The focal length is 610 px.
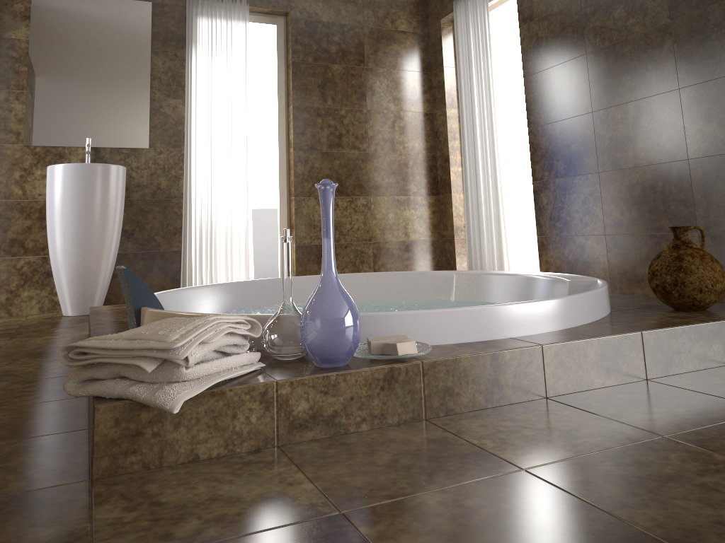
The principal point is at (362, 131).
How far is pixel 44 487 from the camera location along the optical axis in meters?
1.04

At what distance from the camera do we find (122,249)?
4090mm

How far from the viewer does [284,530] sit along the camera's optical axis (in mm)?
853

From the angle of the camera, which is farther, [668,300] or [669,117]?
[669,117]

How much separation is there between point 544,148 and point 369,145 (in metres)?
1.51

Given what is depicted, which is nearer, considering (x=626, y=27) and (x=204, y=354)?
(x=204, y=354)

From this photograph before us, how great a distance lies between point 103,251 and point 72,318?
0.41 m

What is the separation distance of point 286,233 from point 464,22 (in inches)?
143

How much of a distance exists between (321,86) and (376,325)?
3.47 m

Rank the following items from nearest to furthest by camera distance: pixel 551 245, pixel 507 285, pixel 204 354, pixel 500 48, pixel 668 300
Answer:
pixel 204 354
pixel 668 300
pixel 507 285
pixel 551 245
pixel 500 48

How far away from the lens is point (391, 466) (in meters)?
1.08

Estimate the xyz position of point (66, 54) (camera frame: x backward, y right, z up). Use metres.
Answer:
(-4.15, -2.01, 0.52)

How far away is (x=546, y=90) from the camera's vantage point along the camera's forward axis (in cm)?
397

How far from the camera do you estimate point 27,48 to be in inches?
160

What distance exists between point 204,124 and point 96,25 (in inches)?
39.5

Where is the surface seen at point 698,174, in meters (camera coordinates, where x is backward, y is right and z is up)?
(-2.96, 1.62, -0.21)

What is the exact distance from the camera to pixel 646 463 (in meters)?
1.04

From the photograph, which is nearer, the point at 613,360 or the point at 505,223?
the point at 613,360

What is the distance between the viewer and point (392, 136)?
5.07m

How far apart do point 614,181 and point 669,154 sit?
0.39 m

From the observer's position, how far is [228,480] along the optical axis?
41.0 inches

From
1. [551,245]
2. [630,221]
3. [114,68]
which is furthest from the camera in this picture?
[114,68]

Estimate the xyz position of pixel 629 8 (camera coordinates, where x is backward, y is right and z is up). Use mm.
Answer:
(-3379, 1472, 679)
